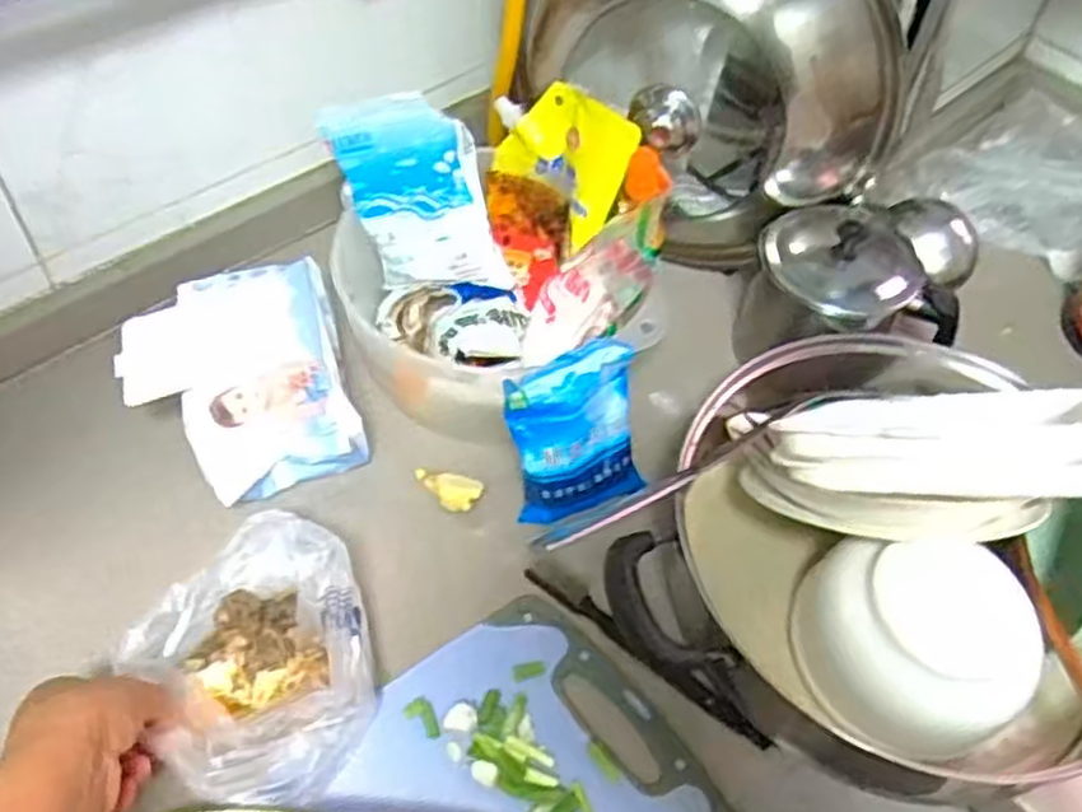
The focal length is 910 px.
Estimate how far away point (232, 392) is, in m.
0.612
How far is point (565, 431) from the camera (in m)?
0.617
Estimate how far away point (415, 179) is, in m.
0.672
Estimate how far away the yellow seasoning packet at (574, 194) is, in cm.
71.4
